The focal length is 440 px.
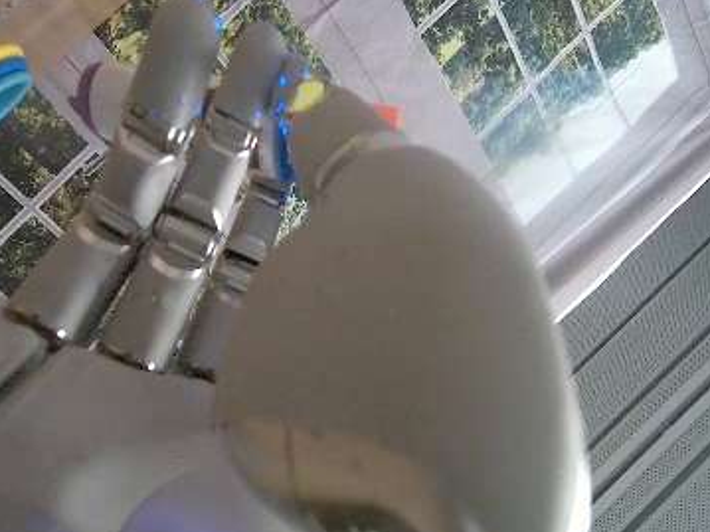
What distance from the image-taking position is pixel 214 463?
58 millimetres

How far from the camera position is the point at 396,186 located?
0.067 m

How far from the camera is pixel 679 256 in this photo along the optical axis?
5.635 ft

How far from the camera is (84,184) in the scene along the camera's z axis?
22.32 inches

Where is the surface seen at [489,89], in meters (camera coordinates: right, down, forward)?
(0.217, -0.272, 0.785)

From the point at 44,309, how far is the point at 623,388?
1.696 meters

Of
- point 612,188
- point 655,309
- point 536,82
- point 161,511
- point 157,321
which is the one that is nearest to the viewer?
point 161,511

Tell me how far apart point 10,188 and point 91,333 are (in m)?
0.617

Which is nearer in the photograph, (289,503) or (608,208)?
(289,503)

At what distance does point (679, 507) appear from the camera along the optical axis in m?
1.233

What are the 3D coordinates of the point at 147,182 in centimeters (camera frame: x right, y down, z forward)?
(-4.6, -1.7, 9.2)

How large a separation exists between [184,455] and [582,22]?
3.126 feet

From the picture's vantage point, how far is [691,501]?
1.229 m

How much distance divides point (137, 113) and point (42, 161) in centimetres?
59.2

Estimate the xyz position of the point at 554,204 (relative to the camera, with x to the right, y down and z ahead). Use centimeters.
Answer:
(36.5, -10.6, 90.2)

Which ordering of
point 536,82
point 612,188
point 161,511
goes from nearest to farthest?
point 161,511
point 536,82
point 612,188

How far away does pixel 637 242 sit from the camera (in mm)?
994

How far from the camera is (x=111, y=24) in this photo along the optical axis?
53.3 centimetres

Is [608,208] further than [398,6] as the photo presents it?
Yes

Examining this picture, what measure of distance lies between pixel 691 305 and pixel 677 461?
493mm

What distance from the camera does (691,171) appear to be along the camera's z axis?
100.4 cm

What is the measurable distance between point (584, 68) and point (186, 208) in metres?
0.916

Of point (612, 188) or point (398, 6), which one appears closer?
point (398, 6)
